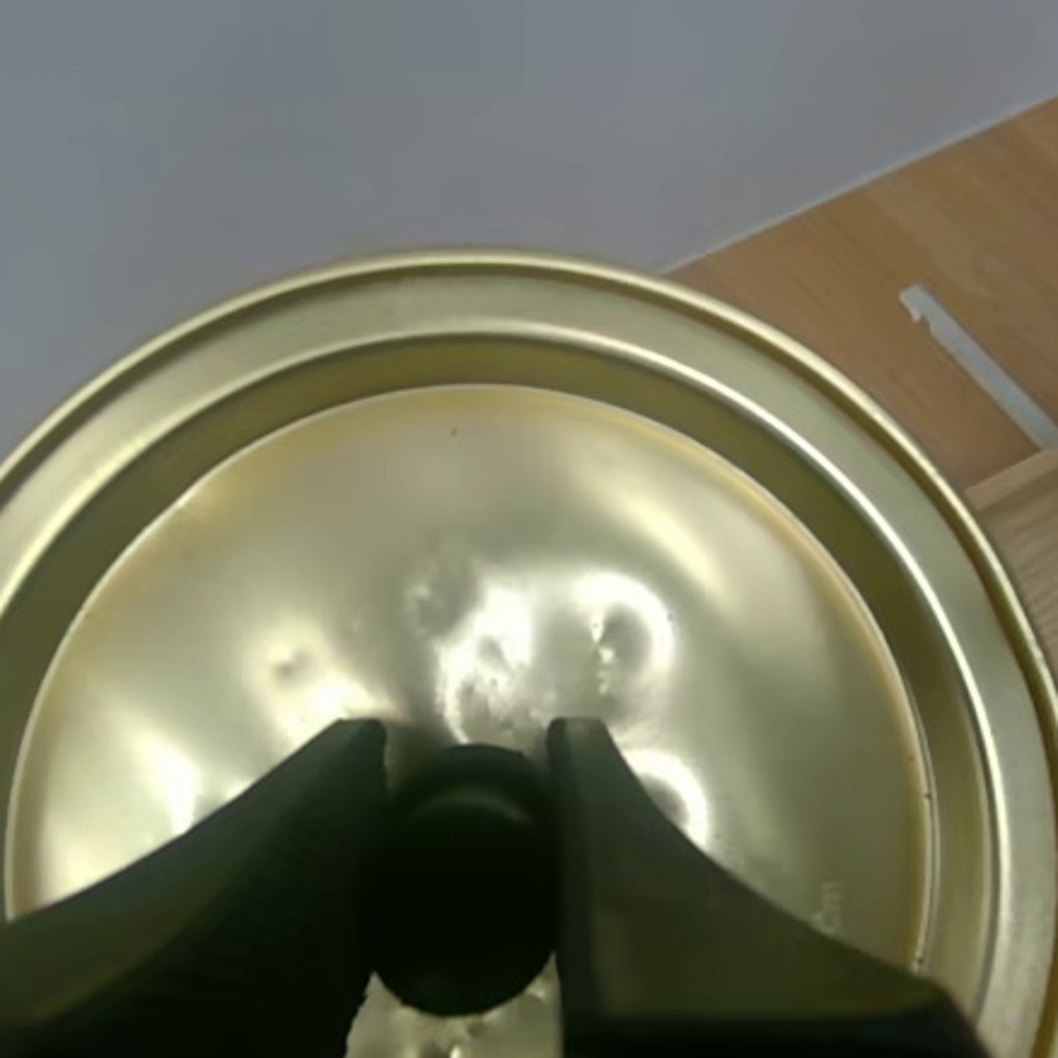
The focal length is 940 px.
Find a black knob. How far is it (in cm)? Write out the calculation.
Pixel: (467, 887)
Opposite edges: (454, 1015), (479, 748)
Size in pixels = sqrt((479 - 454)**2 + (1015 - 748)**2) = 268 px
True size ~ 3.2 cm
Depth = focal length * true size / size in pixels = 940 * 3.2 / 268 = 11.2 cm
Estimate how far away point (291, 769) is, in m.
0.10
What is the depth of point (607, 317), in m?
0.14
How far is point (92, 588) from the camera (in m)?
0.14
